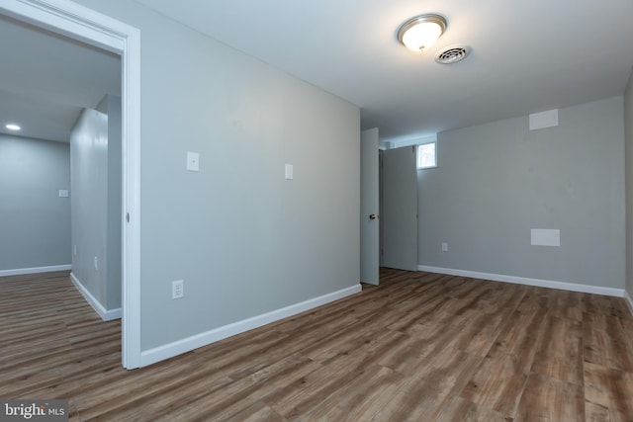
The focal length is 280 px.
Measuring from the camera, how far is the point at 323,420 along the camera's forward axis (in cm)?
128

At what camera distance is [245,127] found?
89.8 inches

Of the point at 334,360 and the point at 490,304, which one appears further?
the point at 490,304

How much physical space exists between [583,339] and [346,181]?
2.41 metres

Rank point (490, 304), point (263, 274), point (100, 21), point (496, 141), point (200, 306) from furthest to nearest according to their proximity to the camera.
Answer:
1. point (496, 141)
2. point (490, 304)
3. point (263, 274)
4. point (200, 306)
5. point (100, 21)

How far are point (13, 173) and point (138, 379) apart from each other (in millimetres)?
4941

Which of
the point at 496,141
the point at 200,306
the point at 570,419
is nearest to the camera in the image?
the point at 570,419

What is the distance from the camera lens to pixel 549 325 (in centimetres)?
239

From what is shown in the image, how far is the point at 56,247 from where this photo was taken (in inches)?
188

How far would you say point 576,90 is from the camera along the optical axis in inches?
118

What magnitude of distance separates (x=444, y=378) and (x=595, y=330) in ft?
5.48

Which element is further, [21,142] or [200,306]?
[21,142]

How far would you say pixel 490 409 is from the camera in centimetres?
135

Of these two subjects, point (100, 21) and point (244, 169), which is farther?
point (244, 169)

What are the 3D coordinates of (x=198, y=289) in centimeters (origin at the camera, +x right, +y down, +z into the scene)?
(-84, 56, 200)

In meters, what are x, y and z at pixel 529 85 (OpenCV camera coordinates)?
(2.17, -1.28, 2.86)

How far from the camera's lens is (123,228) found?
1.73 meters

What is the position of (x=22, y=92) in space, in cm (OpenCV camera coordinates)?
(-283, -114, 271)

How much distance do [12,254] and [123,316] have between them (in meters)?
4.50

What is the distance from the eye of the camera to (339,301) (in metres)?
3.04

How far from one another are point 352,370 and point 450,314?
1.41 meters

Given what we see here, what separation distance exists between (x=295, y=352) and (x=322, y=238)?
1.26 m

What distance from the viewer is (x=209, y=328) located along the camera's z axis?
205 cm
